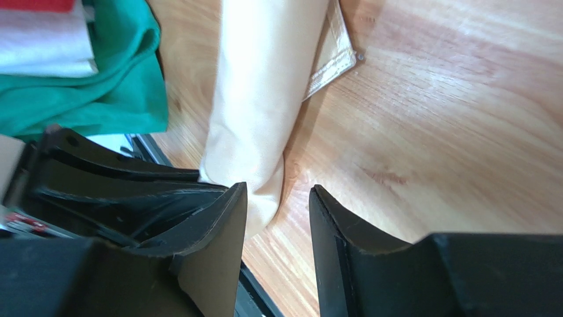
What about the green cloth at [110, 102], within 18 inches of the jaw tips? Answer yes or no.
Yes.
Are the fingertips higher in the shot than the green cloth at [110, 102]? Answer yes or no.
No.
